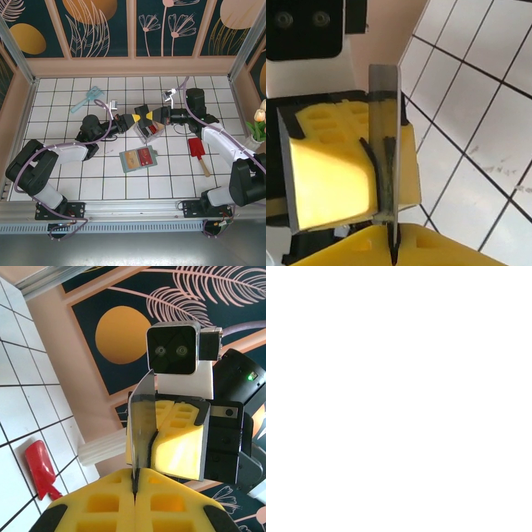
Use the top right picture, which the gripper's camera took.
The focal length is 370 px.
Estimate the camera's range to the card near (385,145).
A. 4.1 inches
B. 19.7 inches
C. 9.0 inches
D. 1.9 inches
A
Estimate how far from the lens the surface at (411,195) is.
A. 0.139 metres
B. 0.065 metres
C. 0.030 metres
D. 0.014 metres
A
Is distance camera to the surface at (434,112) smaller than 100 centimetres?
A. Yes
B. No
A
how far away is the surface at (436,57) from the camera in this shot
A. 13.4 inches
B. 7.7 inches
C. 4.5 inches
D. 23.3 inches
D
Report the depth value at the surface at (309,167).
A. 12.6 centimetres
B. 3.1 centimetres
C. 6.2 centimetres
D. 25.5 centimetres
A
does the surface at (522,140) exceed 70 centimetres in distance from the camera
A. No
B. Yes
A
